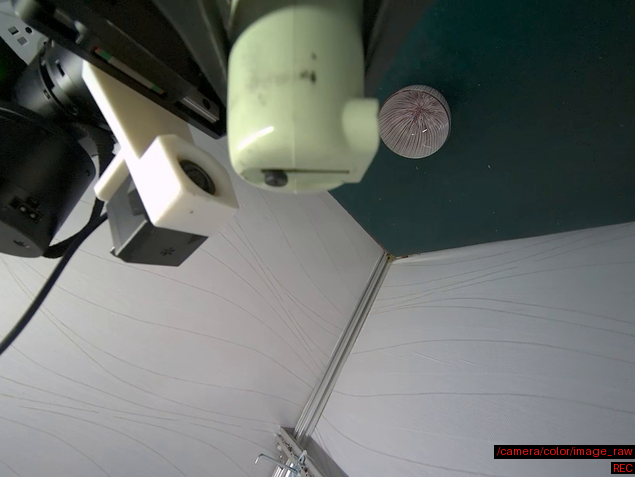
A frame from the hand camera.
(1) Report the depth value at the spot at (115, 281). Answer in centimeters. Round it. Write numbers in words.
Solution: Fifty-four centimetres.
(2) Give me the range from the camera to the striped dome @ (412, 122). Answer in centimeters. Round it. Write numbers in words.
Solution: Forty-eight centimetres.
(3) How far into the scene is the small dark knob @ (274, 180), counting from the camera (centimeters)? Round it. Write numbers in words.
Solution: Seven centimetres.
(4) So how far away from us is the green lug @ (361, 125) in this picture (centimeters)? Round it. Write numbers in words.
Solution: Seven centimetres.
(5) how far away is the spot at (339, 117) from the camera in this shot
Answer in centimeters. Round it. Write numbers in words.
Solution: Seven centimetres.
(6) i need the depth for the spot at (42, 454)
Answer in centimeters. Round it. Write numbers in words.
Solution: Forty-four centimetres.
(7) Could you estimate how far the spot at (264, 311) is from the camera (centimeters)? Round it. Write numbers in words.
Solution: Sixty-nine centimetres.
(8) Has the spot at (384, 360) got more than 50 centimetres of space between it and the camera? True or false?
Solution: True.
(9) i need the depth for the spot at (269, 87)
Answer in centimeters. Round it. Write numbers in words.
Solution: Six centimetres.
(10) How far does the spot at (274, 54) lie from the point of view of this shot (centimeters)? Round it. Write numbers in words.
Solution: Six centimetres.
